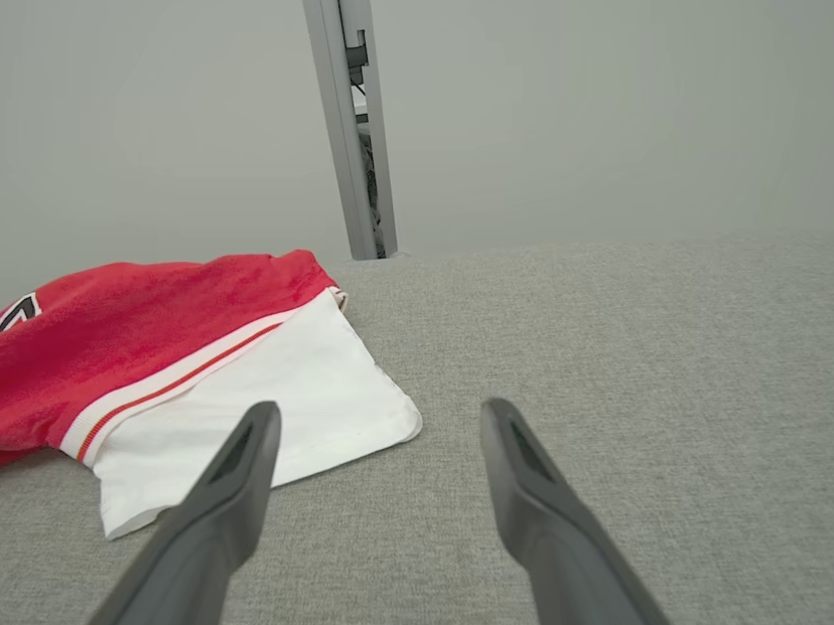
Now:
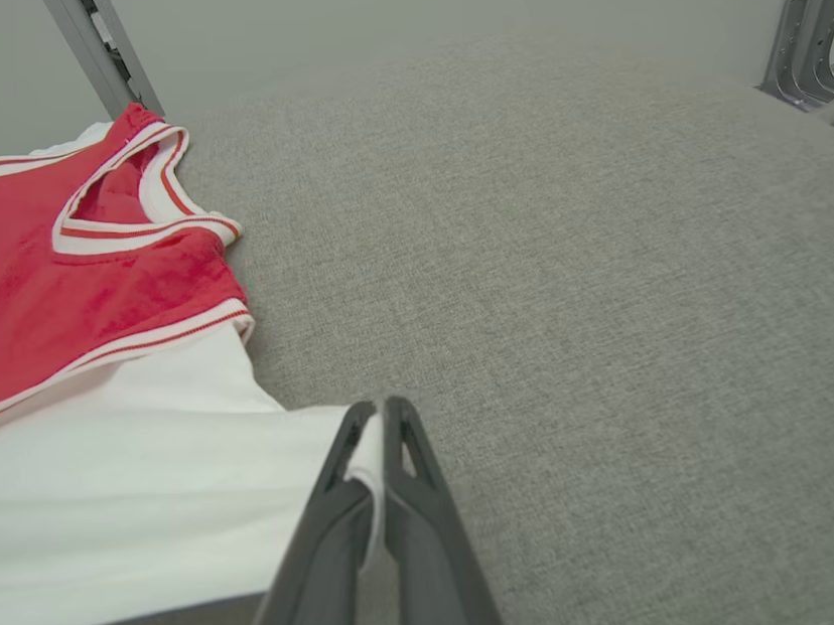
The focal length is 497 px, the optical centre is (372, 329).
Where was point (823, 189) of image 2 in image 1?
out of view
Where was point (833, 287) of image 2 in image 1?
out of view
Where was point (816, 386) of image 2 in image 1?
out of view
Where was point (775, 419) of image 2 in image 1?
out of view
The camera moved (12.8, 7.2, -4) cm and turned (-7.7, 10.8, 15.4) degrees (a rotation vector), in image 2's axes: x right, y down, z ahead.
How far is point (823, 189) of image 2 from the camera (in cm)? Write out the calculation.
Same point in image 1: out of view, so can't triangulate
Estimated depth ≈ 17.5 cm
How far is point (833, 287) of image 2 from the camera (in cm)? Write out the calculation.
Same point in image 1: out of view, so can't triangulate
Estimated depth ≈ 14.5 cm
